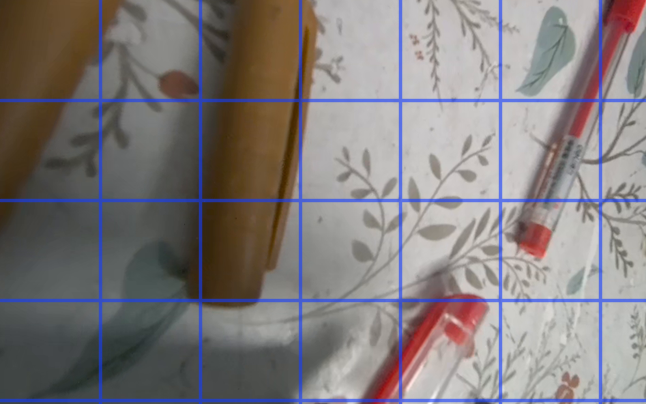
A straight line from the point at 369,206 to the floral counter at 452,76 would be 40 mm long.
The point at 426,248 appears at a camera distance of 118 mm.
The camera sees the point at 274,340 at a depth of 101 mm.
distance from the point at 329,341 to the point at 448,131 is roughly 57 mm
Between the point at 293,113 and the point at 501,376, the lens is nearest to the point at 293,113.
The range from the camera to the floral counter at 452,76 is 115 mm.
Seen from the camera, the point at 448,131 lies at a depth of 117 mm.
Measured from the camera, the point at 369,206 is 108 mm away.
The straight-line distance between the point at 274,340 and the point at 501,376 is 80 mm.
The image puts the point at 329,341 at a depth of 108 mm.
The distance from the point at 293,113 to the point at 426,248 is 51 mm.
